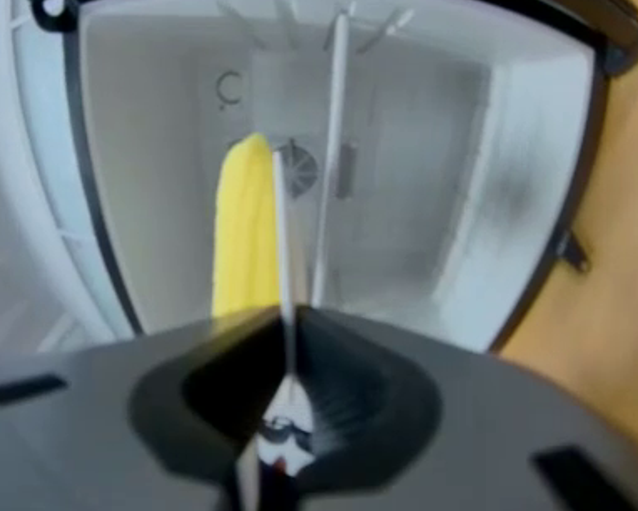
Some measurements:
Determine whether pixel [239, 112] or the corn at [241, 226] is closer to the camera. Answer: The corn at [241, 226] is nearer.
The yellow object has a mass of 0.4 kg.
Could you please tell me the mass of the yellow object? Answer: The yellow object has a mass of 0.4 kg.
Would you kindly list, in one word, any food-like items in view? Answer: Corn
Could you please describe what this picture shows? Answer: A dark gripper reaches into an open, mostly empty white compartment, with a yellow object that looks like an ear of corn near its fingers.
is the camera less than 10 centimetres away from pixel [486, 202] Answer: no
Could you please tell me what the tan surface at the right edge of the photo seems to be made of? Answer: Possibly wood
